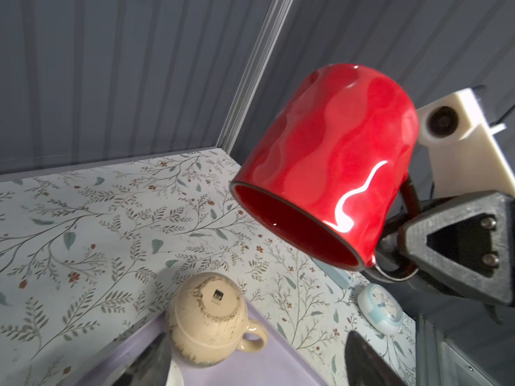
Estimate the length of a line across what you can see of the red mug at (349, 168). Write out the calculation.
Physical size: about 7.2 cm
Endpoints: (276, 118), (394, 198)
Apparent size = sqrt((394 - 276)^2 + (198 - 118)^2) = 143 px
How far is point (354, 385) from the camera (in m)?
0.085
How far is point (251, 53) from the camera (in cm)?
63.8
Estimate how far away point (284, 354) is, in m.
0.368
